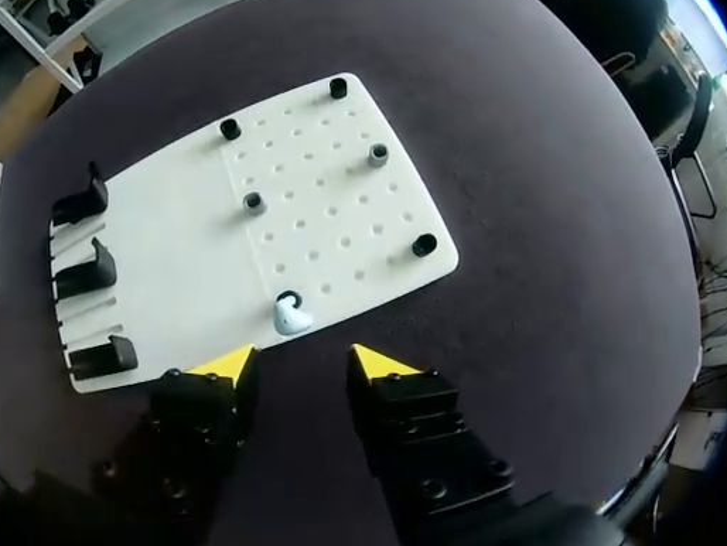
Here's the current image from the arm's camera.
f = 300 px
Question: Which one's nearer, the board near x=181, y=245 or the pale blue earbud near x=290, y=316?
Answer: Should be the pale blue earbud.

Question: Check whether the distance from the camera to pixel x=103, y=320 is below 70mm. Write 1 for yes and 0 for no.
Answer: 0

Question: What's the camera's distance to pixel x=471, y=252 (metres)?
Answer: Roughly 0.181m.

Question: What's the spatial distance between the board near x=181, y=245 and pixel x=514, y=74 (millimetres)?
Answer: I'd say 314mm.

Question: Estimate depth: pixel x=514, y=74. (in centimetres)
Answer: The camera is 20.9cm from pixel x=514, y=74.

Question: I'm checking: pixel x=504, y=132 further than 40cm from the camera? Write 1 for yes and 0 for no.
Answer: 0

